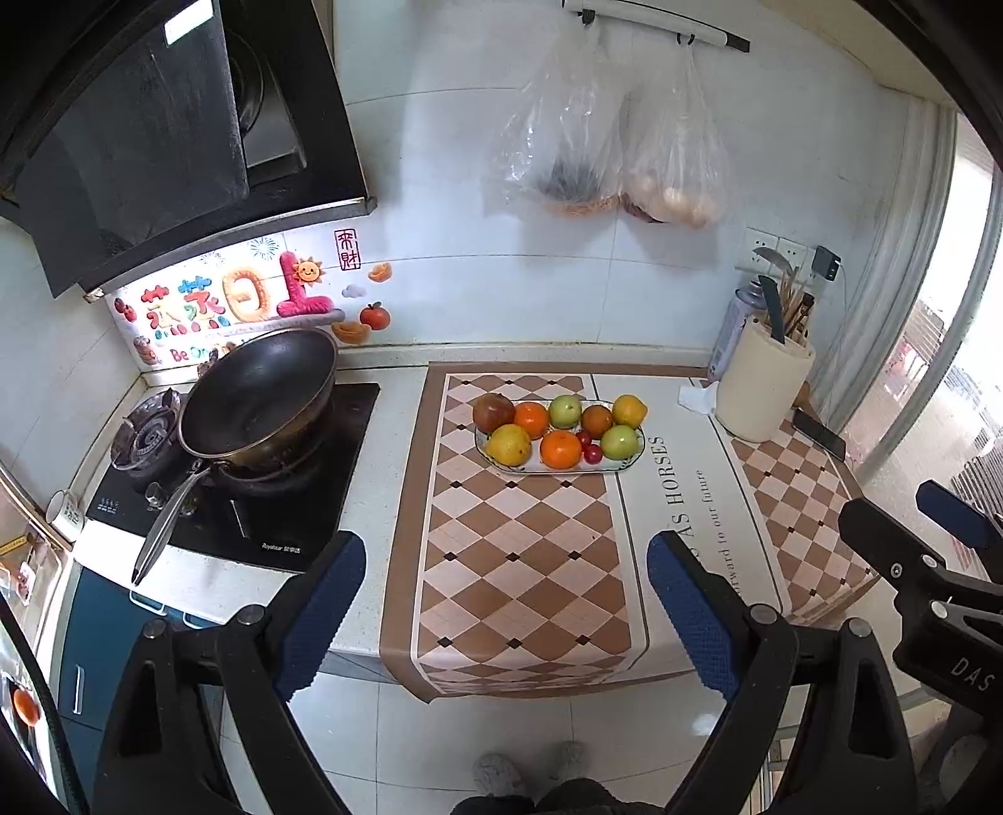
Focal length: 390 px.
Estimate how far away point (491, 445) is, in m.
0.56
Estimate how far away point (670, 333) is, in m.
0.74
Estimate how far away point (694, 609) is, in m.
0.08
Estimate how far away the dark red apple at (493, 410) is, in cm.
60.8
